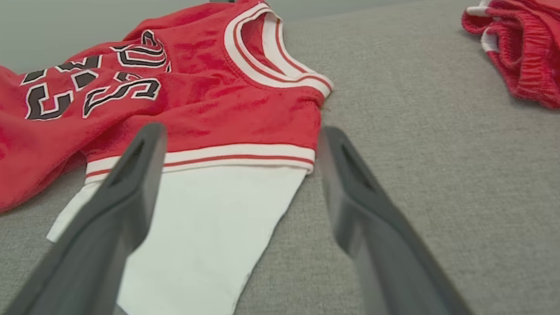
From where this photo was taken, how far away is point x=225, y=85? A rough figure will do.

Close to 32 centimeters.

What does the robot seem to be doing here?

It seems to be handling or folding clothes laid out on a flat surface.

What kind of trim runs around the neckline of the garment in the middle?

The neckline has a white band with red striping.

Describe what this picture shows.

Two dark grey gripper fingers are over a red garment with black and white lettering and a piece of white fabric on a grey surface, with another red garment bunched up at the top right.

